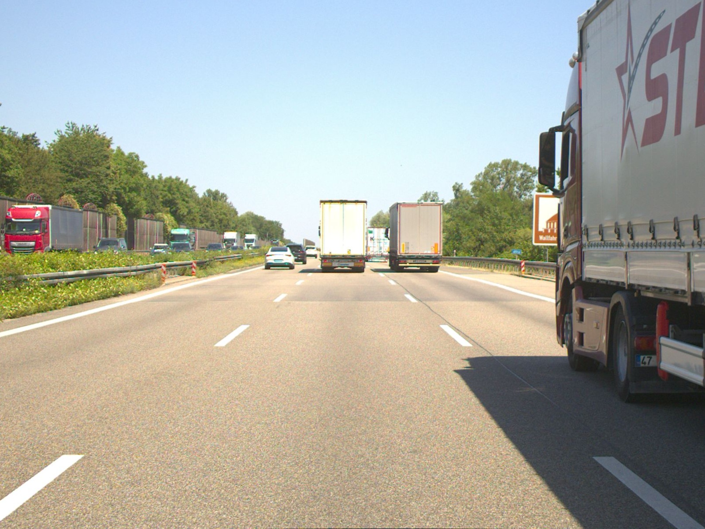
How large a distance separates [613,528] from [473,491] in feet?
4.71

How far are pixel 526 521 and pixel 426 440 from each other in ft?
11.3

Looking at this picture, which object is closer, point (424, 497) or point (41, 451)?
point (424, 497)

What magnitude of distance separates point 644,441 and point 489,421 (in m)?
1.68

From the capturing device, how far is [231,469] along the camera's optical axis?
10218 millimetres

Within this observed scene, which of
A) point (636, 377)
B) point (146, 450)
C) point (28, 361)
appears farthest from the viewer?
point (28, 361)

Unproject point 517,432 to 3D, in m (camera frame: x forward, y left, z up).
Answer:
(12.24, -1.34, -1.36)

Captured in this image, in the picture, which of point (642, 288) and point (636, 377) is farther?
point (636, 377)

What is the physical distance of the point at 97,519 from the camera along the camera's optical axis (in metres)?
8.38

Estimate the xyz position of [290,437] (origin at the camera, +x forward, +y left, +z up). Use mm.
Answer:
(11976, 493, -1357)

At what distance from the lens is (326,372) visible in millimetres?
18068

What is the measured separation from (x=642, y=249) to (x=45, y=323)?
55.9 feet

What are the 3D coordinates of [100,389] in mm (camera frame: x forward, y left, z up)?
(15943, 2653, -1301)

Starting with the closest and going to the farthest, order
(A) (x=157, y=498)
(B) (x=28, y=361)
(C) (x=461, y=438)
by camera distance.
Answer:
(A) (x=157, y=498), (C) (x=461, y=438), (B) (x=28, y=361)

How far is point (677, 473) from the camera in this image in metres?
10.1

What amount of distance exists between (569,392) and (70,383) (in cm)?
543

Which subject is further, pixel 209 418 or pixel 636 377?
pixel 636 377

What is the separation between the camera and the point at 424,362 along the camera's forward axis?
1963 cm

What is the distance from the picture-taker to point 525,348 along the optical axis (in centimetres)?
2206

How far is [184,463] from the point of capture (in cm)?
1042

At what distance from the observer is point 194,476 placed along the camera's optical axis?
998 cm

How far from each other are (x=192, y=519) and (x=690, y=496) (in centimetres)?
305

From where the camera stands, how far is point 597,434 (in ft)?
39.2
